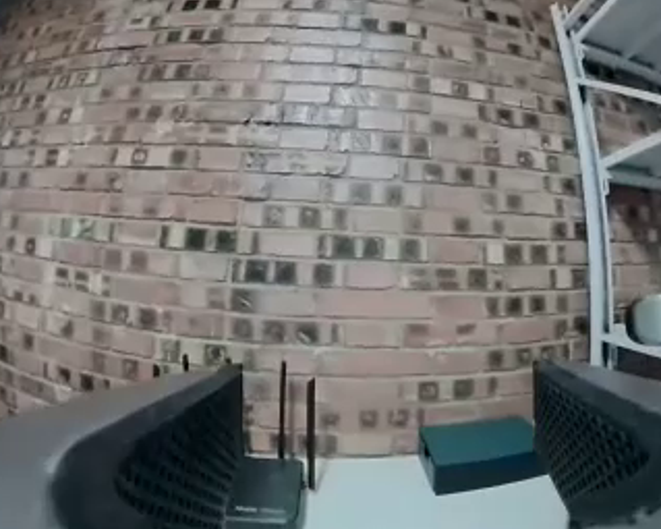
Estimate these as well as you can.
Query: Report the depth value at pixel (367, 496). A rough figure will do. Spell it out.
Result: Twenty inches
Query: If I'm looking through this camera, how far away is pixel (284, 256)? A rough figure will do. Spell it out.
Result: Twenty-six inches
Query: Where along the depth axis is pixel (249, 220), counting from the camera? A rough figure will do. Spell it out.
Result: Twenty-six inches
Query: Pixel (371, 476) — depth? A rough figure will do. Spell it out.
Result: Twenty-two inches
